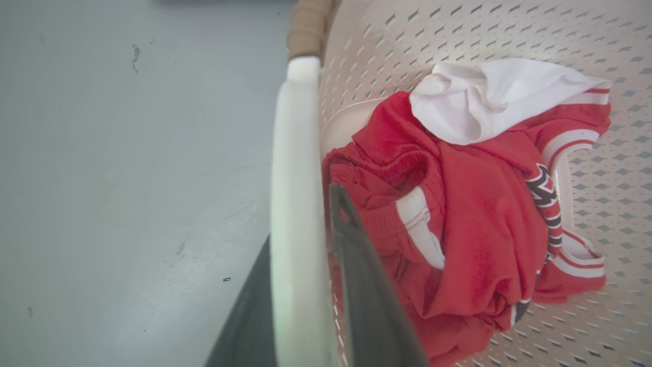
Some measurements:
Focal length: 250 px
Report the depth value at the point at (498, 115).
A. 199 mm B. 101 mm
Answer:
A.
